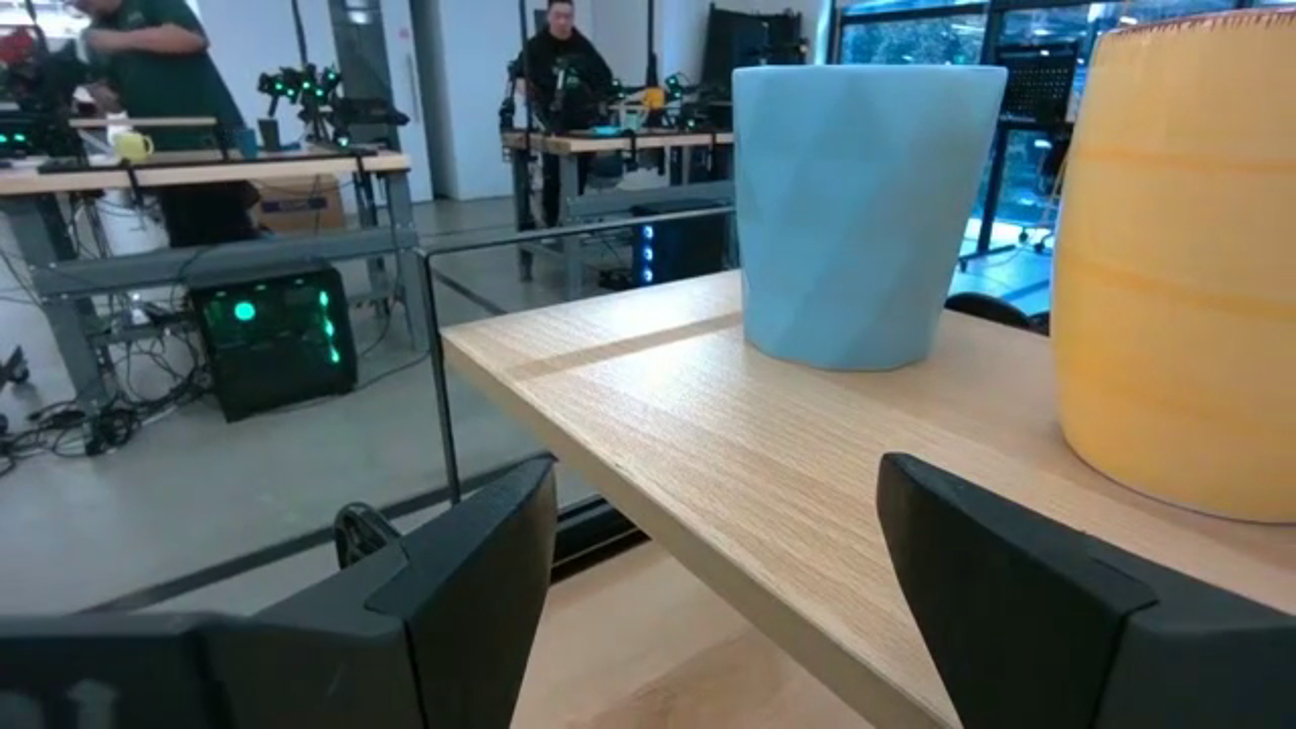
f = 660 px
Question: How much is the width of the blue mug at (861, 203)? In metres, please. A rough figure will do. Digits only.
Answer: 0.08

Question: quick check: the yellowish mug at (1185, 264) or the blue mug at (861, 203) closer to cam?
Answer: yellowish mug

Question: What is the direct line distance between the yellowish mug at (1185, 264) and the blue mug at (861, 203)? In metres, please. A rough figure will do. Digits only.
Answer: 0.09

